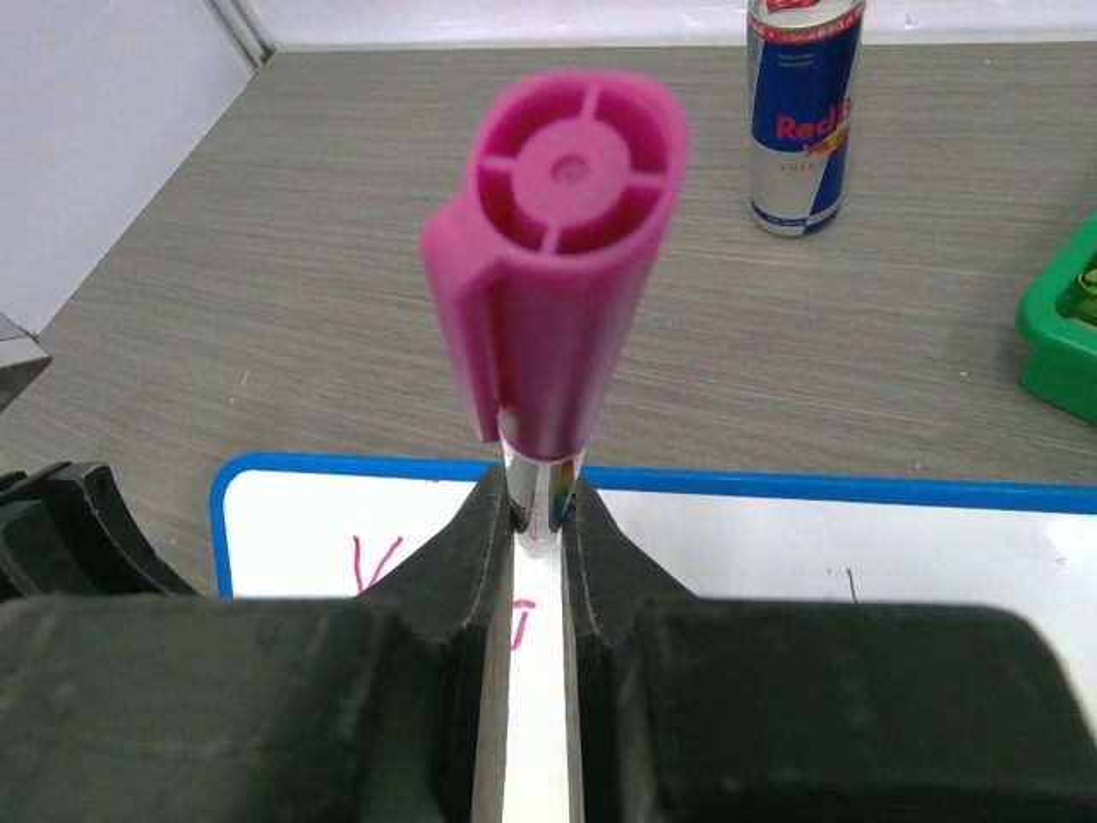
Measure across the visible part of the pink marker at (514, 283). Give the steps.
Actual size ≈ 1.7 cm
Endpoints: (423, 250), (629, 324)
Apparent size = sqrt((629 - 423)^2 + (324 - 250)^2) = 219 px
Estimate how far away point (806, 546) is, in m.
0.184
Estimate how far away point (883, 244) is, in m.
0.385
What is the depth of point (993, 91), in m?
0.420
